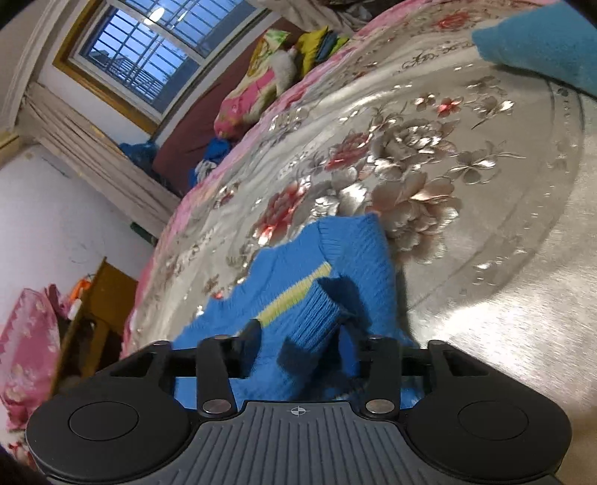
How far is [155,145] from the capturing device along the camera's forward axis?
200.4cm

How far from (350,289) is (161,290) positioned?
0.670 metres

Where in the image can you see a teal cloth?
(537, 45)

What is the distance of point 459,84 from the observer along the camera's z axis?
0.834 feet

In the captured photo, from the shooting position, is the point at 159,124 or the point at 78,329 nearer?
the point at 78,329

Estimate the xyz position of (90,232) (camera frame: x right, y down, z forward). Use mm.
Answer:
(-1708, -208, 1810)

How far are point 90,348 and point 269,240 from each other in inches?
48.69

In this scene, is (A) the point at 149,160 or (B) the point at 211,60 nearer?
(B) the point at 211,60

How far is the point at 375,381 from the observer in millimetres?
67

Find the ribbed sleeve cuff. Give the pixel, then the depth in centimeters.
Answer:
(313, 317), 14.3 centimeters

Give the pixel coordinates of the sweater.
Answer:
[328,276]

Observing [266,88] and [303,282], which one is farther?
[266,88]

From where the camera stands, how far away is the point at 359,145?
0.338 meters

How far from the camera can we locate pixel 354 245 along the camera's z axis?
0.210 m

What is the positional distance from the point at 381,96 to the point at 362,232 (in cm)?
29.0

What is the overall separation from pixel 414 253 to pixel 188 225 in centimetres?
75.2

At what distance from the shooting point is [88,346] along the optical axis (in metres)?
1.015

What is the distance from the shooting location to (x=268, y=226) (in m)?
0.396

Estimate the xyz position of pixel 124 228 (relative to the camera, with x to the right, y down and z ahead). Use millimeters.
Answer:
(-1563, -269, 2122)

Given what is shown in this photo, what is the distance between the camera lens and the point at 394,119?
31.3cm
